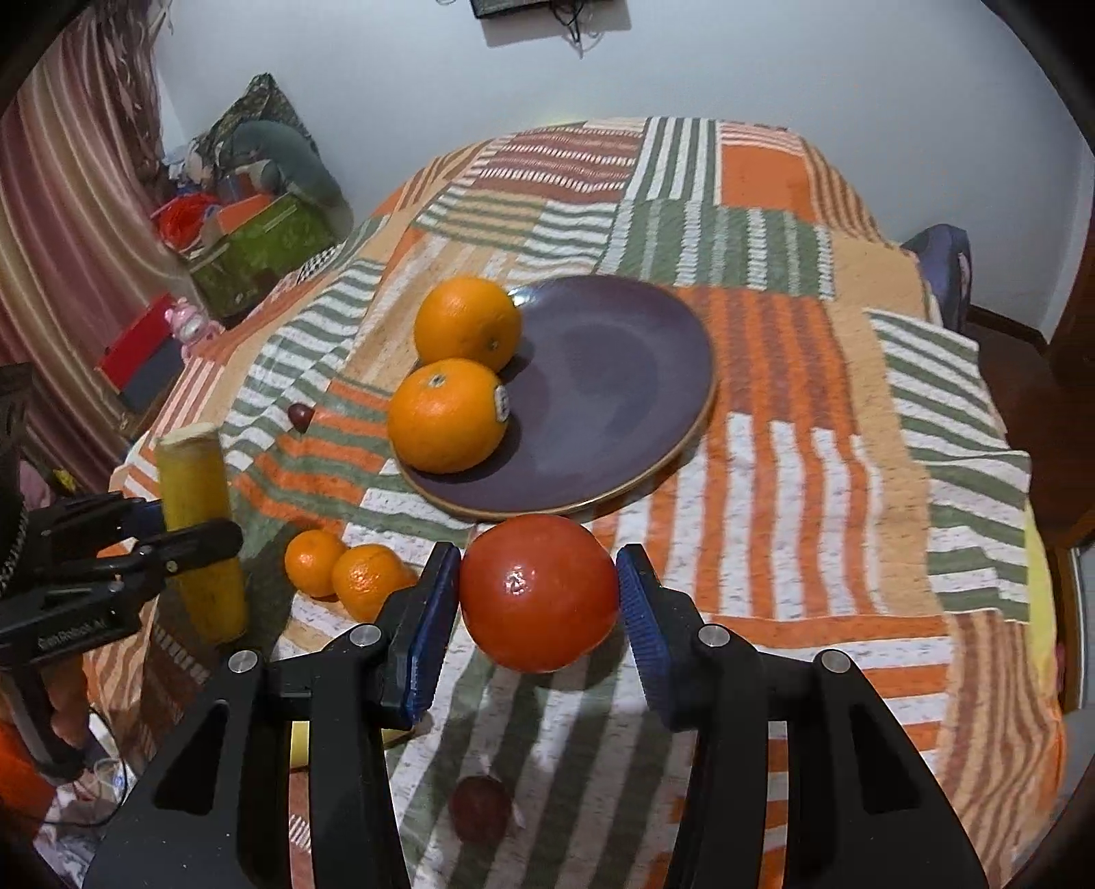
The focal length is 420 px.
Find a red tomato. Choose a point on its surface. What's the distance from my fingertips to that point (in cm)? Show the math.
Where the fingertips would meet: pixel (539, 570), depth ≈ 12.9 cm
Red tomato: pixel (538, 578), depth ≈ 10.2 cm
Ahead = object depth - fingertip depth = 10.2 - 12.9 = -2.7 cm
Right of the fingertips ≈ 0.0 cm
Down from the fingertips ≈ -0.5 cm
Total distance = √(ahead² + right² + down²) = √((-2.7)² + 0.0² + (-0.5)²) = 2.7 cm
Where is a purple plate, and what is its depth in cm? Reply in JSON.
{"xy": [610, 377], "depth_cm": 23.2}
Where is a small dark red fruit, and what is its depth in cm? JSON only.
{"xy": [480, 807], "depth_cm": 10.2}
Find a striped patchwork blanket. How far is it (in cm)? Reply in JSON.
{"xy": [846, 505], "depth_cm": 15.2}
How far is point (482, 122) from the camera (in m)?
1.015
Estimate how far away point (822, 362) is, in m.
0.205
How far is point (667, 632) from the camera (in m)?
0.078
